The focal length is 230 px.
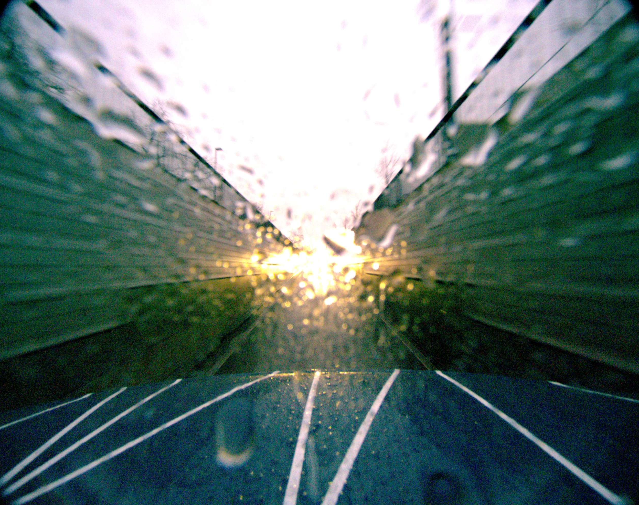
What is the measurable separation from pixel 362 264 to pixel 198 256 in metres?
8.49

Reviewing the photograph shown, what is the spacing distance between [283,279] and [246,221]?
5.45m

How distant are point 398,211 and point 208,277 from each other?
17.1 feet

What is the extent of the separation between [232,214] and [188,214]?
306 cm

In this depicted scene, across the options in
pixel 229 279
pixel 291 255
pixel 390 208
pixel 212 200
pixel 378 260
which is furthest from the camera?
pixel 291 255

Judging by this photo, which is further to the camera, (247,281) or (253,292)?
(253,292)

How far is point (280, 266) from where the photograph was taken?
16165 millimetres

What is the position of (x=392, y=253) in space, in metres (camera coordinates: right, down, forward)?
(2.13, 0.02, 6.79)

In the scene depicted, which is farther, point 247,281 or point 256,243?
point 256,243

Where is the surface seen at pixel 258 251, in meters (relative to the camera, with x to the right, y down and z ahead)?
(-2.71, -0.02, 10.49)

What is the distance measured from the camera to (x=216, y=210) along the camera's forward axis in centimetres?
644

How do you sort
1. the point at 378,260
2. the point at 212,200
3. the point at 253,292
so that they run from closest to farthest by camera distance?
the point at 212,200 → the point at 378,260 → the point at 253,292

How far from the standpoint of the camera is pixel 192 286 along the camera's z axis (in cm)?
499

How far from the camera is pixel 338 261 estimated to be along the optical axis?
27.9 meters

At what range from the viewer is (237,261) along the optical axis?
25.3 ft

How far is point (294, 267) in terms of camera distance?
2471 cm

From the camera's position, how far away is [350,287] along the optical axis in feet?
33.2

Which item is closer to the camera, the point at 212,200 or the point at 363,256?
the point at 212,200

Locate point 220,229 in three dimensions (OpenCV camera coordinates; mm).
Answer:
(-2731, -641, 6477)

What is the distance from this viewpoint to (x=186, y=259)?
4774 millimetres

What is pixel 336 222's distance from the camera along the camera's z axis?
56809 mm

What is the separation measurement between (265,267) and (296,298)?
4112 millimetres

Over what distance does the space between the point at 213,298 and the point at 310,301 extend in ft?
10.1
